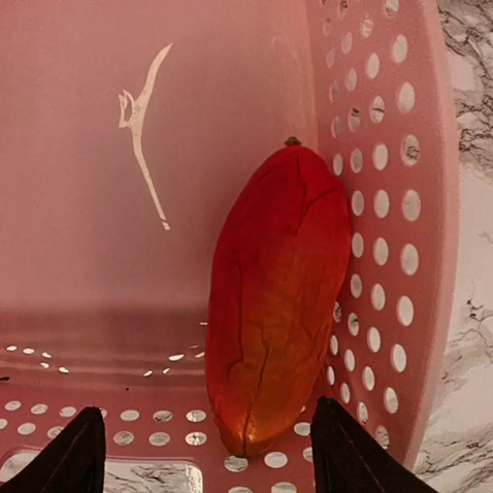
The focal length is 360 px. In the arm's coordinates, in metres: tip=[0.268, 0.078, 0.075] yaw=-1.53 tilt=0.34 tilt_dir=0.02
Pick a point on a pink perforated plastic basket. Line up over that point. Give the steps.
Pink perforated plastic basket: at (55, 206)
Going straight down, the gripper lands at: (203, 384)
Offset right in the image ≈ -0.065 m
Offset up in the image ≈ 0.063 m
Image right, in the arm's axes = (cos(yaw), sin(yaw)) = (cos(-1.53), sin(-1.53)) = (0.041, -0.999)
Image up, in the arm's axes = (-sin(yaw), cos(yaw)) = (0.999, 0.041)
Move = offset right × image right + offset up × image up = -0.065 × (0.041, -0.999) + 0.063 × (0.999, 0.041) = (0.060, 0.068) m
New position = tip + move = (0.268, 0.078) + (0.060, 0.068) = (0.328, 0.146) m
Distance to move = √(0.060² + 0.068²) = 0.091 m
Lined up before the move (within 0.02 m)? 0.091 ≥ 0.02, so no
